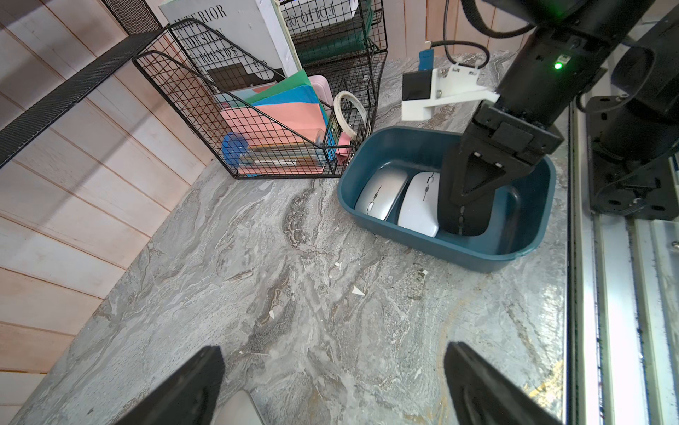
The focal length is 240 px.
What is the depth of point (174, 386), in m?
0.072
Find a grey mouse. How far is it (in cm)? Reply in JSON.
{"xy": [385, 185], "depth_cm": 37.2}
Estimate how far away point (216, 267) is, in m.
0.422
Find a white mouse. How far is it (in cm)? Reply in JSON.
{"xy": [418, 217], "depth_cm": 32.9}
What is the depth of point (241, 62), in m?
0.408
